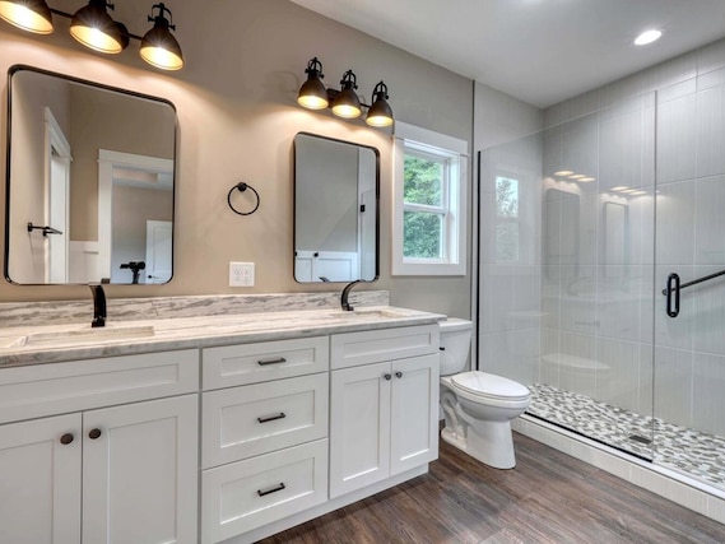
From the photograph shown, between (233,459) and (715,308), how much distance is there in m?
3.01

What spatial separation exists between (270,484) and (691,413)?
2797 millimetres

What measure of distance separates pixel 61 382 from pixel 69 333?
39 cm

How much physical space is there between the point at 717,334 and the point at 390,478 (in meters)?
2.31

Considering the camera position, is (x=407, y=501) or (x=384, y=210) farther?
(x=384, y=210)

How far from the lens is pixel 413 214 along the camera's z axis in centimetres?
259

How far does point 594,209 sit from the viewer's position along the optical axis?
2.88 metres

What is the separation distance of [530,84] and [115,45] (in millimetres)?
2910

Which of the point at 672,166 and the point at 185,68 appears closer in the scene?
the point at 185,68

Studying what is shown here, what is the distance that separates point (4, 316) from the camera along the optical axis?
1355mm

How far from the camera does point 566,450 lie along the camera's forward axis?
7.34ft

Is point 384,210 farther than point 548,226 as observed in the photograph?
No

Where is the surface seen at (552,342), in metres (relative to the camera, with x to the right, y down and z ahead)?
(1.70, 0.63, 3.16)

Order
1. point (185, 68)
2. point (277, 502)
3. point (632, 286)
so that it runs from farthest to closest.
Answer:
point (632, 286)
point (185, 68)
point (277, 502)

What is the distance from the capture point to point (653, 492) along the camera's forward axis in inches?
72.7

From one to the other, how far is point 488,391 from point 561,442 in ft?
2.28

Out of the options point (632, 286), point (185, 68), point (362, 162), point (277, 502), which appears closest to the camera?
point (277, 502)

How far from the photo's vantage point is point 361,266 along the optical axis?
2283 mm

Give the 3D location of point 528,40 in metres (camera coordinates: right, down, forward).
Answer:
(1.09, -1.54, 2.34)

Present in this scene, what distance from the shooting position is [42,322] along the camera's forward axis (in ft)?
4.66

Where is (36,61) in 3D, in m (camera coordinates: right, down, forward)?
(-1.36, -0.88, 1.42)

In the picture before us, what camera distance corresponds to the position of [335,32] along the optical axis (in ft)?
7.10

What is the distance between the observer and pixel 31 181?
1.43 m
